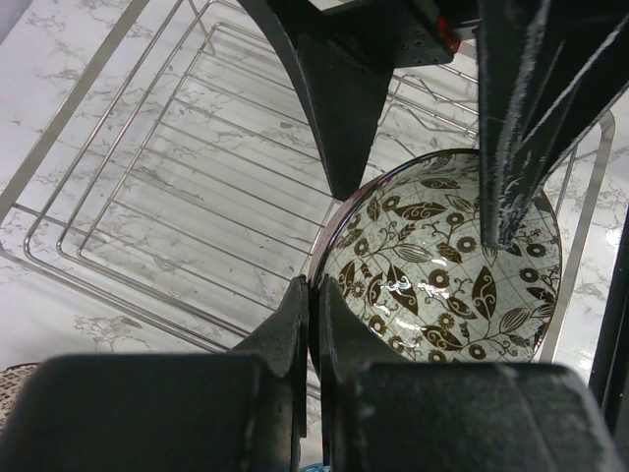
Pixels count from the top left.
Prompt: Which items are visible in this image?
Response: A patterned dish, a wire rack, dark gripper parts and a marbled surface.

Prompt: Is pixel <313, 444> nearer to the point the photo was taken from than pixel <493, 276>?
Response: Yes.

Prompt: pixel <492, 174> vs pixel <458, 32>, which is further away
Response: Pixel <458, 32>.

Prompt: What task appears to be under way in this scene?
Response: A gripper appears to be placing a patterned dish in a wire rack or removing it from the rack.

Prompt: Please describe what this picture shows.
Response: Dark gripper fingers are positioned around a round, light-coloured dish with a dark floral and leaf pattern, beside a metal wire rack on a marbled surface.

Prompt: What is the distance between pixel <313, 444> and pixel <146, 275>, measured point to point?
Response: 0.33 m.

